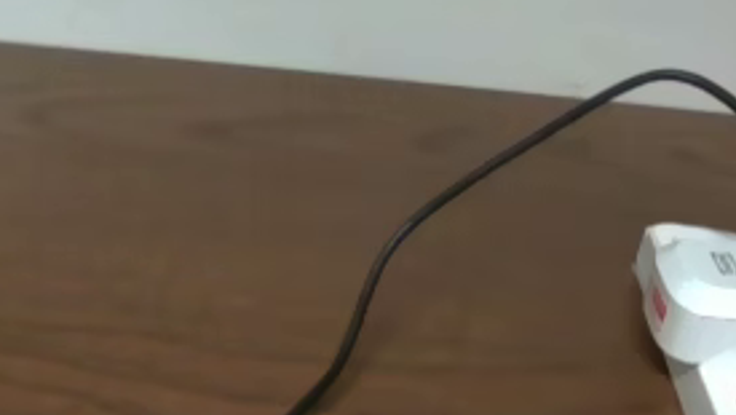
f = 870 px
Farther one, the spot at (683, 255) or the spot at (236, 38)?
the spot at (236, 38)
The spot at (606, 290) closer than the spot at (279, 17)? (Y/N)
Y
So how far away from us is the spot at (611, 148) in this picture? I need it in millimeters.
~542 mm
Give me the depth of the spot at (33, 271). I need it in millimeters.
~400 mm
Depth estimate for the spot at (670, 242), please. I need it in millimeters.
~358 mm
